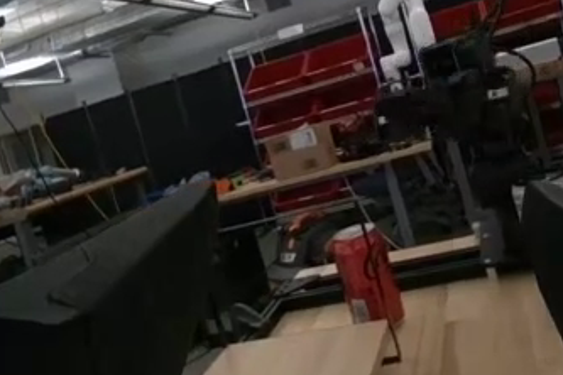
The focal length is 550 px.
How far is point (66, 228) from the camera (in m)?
3.71
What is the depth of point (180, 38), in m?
5.02
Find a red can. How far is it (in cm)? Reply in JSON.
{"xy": [360, 254], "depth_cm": 64.6}
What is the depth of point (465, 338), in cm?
58.6
